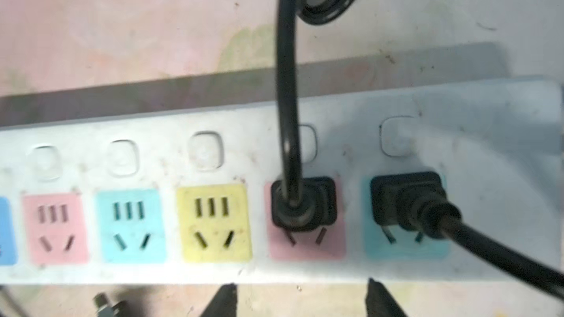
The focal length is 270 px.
A person facing toward the camera: which side of the black two-prong plug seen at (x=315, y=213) is the power strip on for them, right or left?
Right

Does nudging the black two-prong plug toward the left edge of the picture mean closing in on the power strip sideways?
Yes

